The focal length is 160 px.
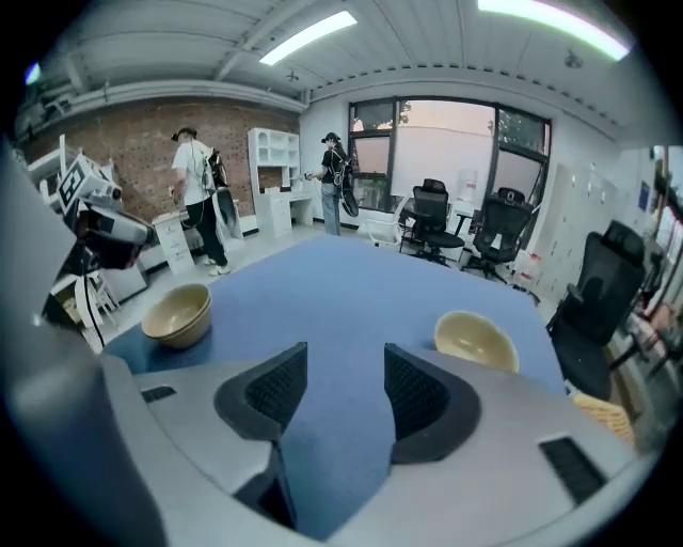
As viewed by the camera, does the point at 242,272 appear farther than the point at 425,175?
No

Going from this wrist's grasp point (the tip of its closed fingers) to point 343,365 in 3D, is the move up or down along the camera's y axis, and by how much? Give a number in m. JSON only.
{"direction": "down", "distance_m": 0.071}

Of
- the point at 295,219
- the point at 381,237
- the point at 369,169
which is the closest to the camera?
the point at 381,237

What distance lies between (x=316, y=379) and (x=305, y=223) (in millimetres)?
3549

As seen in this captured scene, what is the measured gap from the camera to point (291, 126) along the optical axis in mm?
2638

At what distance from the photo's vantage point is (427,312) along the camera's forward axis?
10.18 inches

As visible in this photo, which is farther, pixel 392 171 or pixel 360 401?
pixel 392 171

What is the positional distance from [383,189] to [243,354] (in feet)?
10.601

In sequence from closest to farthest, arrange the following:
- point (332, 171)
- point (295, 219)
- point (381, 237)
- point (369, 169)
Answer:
point (381, 237)
point (332, 171)
point (369, 169)
point (295, 219)

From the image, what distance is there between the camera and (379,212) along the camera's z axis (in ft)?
9.927

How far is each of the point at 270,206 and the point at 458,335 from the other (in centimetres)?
286.2

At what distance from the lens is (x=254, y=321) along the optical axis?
230 millimetres

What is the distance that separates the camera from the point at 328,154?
1.919m

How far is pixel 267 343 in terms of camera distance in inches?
7.80

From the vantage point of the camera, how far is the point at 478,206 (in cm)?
206.5

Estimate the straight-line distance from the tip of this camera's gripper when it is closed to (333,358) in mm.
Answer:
104

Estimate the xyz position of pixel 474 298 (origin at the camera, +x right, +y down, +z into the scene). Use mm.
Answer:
(278, 71, 287)

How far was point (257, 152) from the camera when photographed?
2.140 metres

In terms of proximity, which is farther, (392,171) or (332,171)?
(392,171)

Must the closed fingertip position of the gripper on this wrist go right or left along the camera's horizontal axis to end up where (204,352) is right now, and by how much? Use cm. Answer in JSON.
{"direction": "left", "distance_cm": 18.9}

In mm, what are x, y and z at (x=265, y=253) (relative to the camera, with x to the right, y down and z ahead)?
(-1114, -162, 2123)

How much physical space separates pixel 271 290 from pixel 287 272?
66 mm

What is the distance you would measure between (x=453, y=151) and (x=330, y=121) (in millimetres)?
2321

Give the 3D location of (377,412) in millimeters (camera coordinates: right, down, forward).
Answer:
(34, 153, 131)

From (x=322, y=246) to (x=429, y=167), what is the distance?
2.789m

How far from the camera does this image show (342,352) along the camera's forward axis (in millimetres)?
196

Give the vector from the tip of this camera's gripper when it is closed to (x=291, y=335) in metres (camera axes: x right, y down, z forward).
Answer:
(-0.068, 0.048, 0.107)
